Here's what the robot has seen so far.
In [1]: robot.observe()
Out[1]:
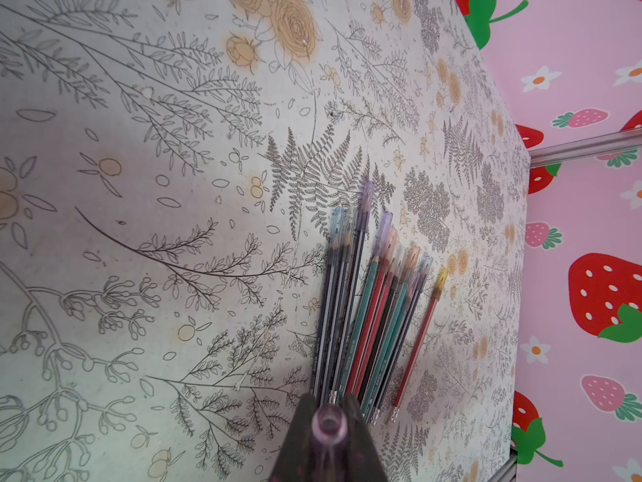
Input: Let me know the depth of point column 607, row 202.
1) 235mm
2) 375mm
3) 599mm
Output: 3
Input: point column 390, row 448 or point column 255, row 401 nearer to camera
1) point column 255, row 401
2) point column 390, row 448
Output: 1
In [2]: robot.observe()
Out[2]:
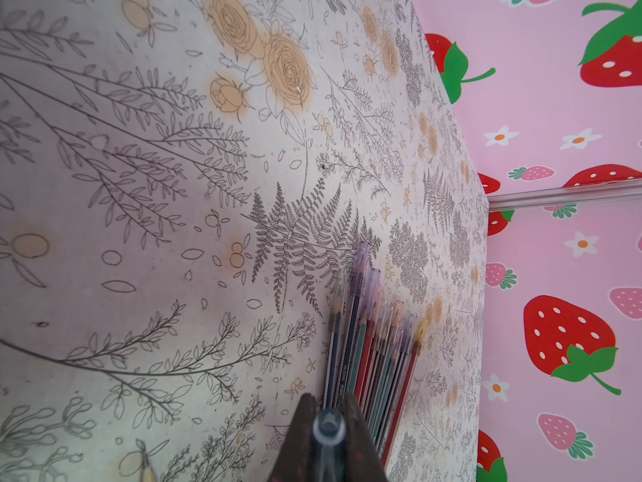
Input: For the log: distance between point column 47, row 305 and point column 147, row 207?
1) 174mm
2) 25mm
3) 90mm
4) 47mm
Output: 4
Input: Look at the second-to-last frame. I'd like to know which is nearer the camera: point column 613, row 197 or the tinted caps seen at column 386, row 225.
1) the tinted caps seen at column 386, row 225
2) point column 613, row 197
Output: 1
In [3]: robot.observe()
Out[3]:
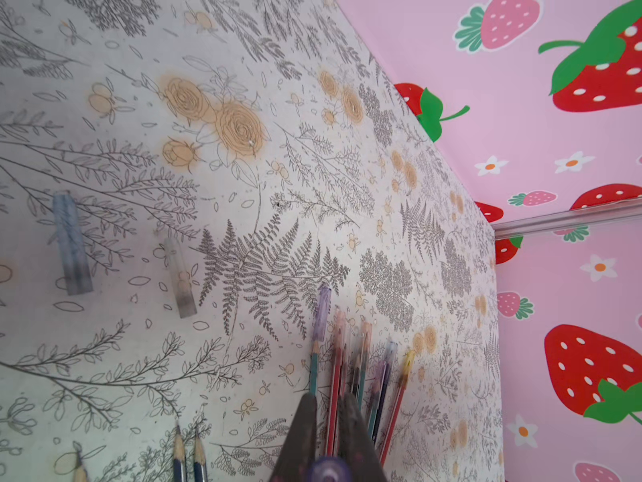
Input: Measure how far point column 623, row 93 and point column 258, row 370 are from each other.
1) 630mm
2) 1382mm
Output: 1
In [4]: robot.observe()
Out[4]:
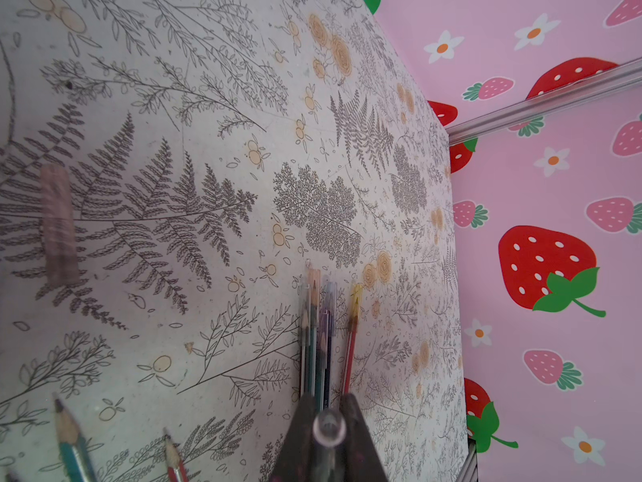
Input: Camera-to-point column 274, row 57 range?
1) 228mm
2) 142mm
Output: 1
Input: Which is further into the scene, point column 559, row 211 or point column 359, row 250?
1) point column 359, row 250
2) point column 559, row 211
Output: 2
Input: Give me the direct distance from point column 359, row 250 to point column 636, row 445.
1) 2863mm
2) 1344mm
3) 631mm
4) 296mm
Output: 3
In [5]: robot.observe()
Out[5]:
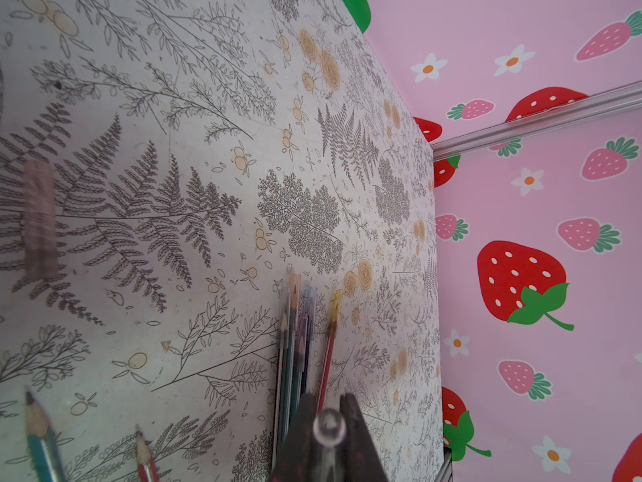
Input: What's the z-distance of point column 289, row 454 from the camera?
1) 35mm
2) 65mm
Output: 2
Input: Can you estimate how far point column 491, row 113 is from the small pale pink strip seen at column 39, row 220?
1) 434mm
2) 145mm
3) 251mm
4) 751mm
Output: 4
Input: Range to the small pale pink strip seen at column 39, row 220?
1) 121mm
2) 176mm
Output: 1
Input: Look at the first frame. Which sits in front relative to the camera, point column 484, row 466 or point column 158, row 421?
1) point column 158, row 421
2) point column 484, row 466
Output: 1
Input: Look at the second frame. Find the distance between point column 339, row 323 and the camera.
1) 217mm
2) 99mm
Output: 1
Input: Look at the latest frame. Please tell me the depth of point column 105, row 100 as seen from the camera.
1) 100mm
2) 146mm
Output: 2
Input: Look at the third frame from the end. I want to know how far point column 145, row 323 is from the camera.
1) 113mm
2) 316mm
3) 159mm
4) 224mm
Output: 3
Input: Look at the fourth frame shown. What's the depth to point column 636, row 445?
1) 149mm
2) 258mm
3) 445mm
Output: 3
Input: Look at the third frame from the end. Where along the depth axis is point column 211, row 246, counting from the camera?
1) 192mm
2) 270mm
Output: 1
